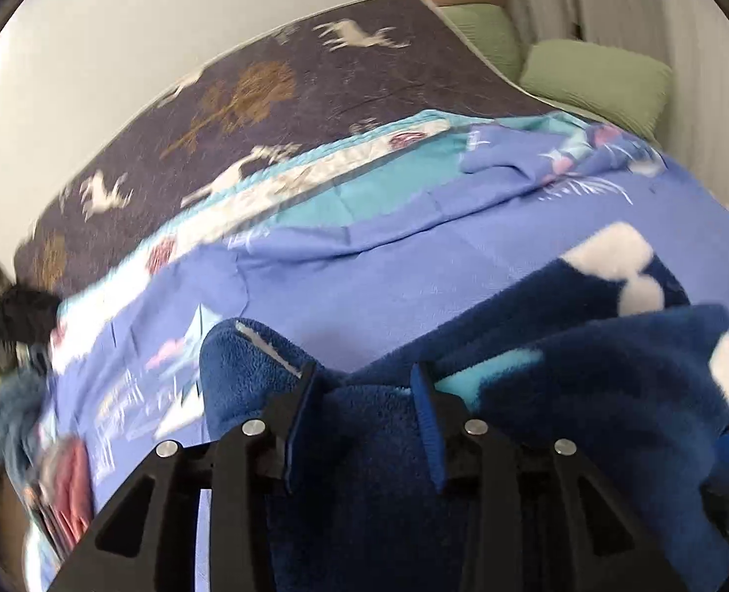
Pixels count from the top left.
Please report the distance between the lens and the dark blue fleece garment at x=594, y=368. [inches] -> around 3.2 in
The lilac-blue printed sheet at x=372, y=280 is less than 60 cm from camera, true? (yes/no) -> yes
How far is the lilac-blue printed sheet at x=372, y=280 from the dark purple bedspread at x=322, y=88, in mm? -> around 728 mm
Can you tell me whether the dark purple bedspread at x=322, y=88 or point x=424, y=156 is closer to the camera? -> point x=424, y=156
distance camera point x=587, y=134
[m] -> around 0.257 m
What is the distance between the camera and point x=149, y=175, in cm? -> around 68.9 cm
